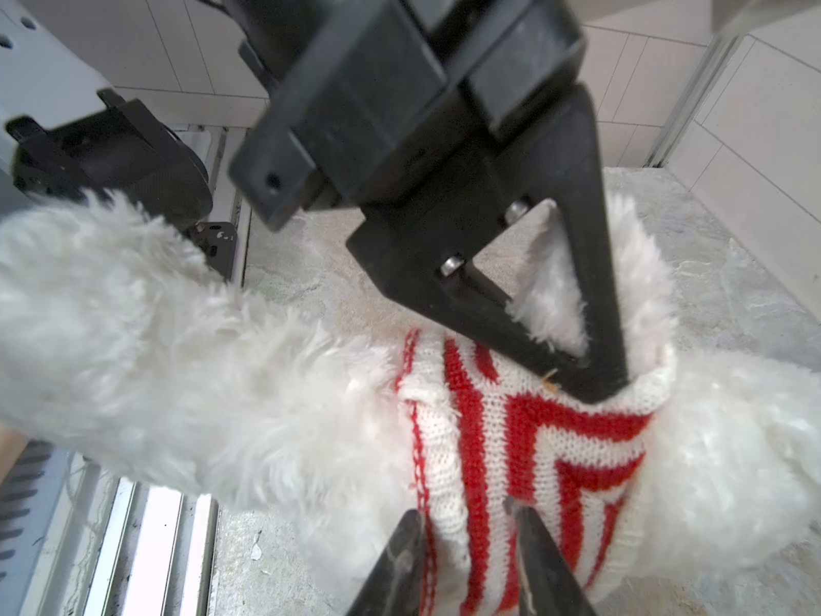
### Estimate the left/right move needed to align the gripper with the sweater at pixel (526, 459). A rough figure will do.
Right 0.02 metres

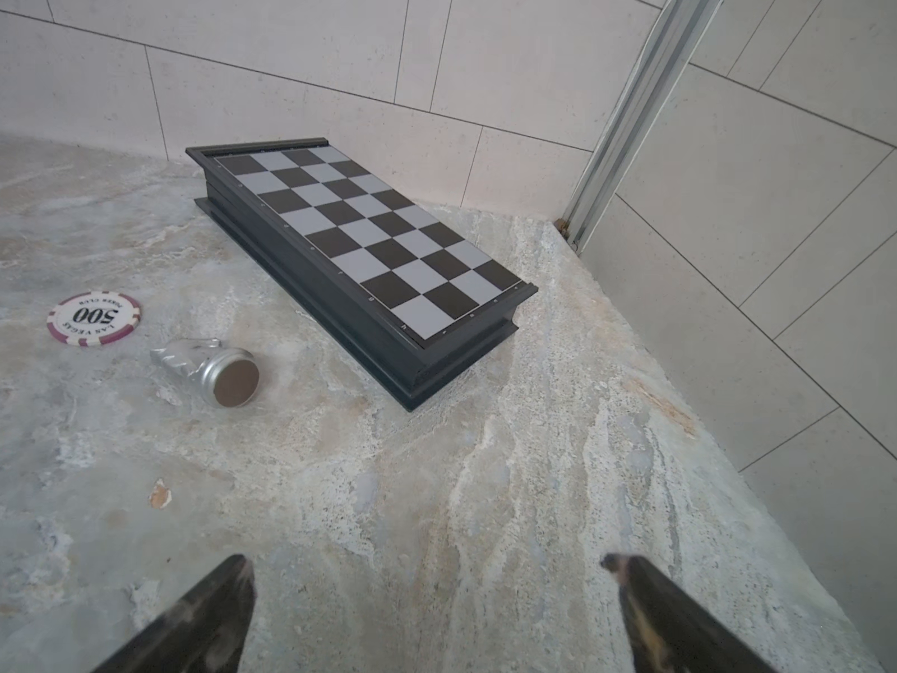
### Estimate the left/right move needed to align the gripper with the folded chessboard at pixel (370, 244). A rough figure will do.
Left 0.04 metres

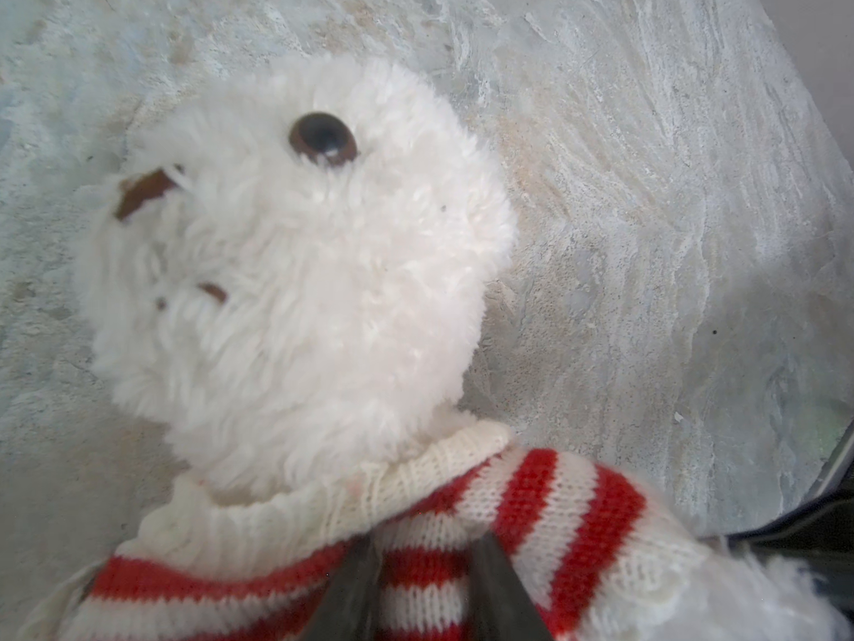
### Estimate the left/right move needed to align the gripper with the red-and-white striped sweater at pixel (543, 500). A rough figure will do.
Right 0.03 metres

